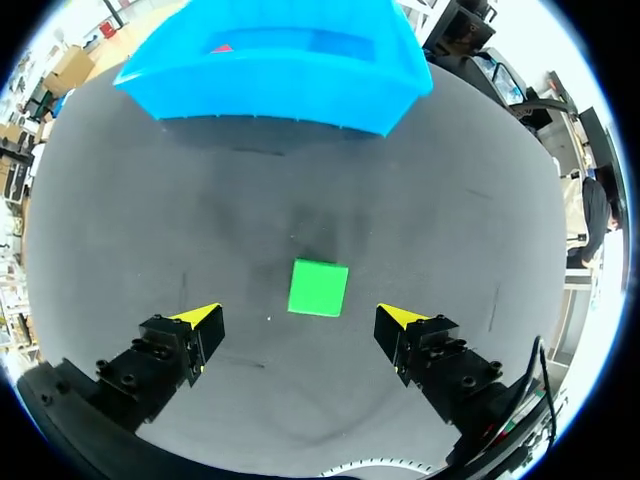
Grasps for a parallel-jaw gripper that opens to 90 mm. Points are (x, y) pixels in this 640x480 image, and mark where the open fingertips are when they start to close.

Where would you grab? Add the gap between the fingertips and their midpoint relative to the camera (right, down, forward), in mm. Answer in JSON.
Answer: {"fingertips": [[274, 278], [354, 288]], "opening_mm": 51, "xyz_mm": [4, 32, 130]}

